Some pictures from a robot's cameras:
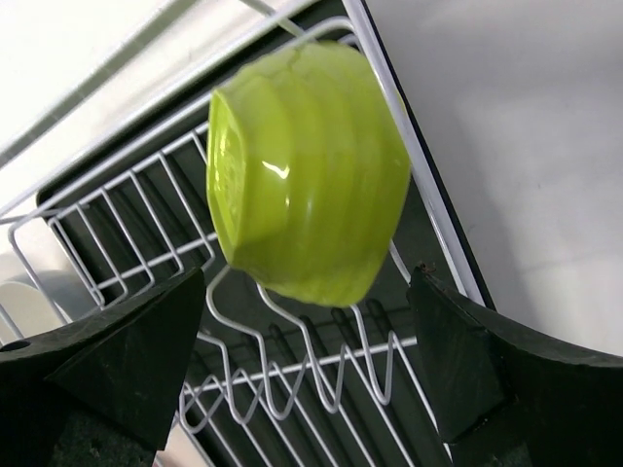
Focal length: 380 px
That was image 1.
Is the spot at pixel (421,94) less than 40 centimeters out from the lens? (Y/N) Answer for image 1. Y
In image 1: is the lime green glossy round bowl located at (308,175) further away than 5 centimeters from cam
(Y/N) Y
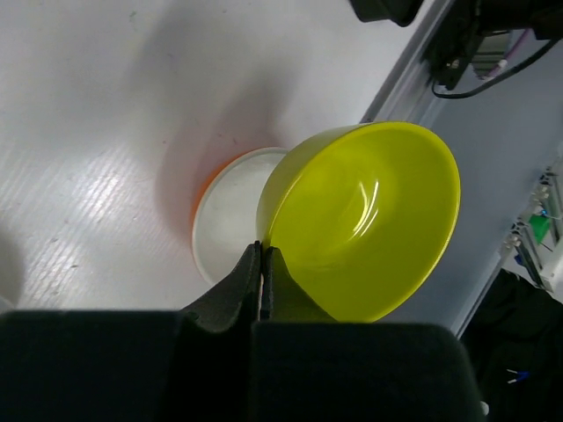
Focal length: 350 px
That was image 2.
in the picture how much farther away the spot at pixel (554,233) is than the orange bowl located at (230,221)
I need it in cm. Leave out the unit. 54.7
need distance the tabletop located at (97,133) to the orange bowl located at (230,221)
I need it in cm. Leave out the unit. 12.5
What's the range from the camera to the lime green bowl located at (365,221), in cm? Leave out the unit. 21.7
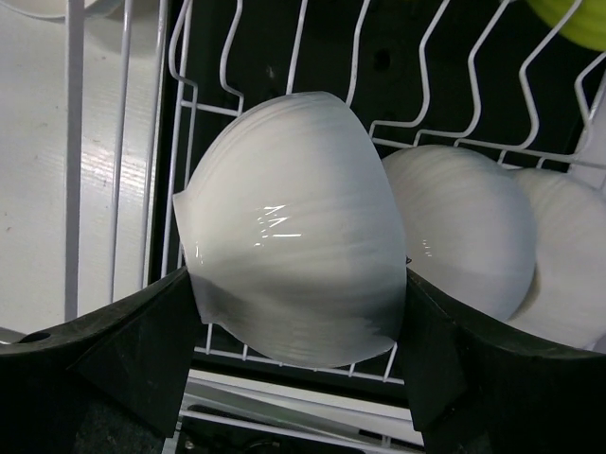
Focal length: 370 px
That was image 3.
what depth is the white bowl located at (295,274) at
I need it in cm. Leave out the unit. 11.4
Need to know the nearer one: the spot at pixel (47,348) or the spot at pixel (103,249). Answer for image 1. spot at pixel (47,348)
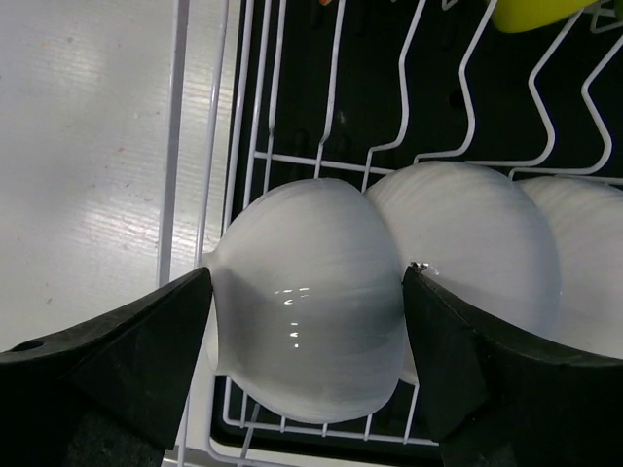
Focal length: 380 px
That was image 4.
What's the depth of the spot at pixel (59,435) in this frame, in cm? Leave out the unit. 6.6
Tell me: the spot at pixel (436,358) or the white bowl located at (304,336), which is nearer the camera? spot at pixel (436,358)
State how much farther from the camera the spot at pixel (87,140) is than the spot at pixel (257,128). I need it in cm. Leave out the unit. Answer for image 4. 5.6
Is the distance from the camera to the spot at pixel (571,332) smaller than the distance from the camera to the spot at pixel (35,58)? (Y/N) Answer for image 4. Y
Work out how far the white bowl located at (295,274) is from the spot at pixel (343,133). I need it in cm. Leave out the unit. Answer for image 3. 4.9
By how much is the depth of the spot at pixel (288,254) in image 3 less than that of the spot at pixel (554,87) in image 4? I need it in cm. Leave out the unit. 14.1
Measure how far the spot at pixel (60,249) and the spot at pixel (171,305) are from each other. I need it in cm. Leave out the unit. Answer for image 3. 30.1
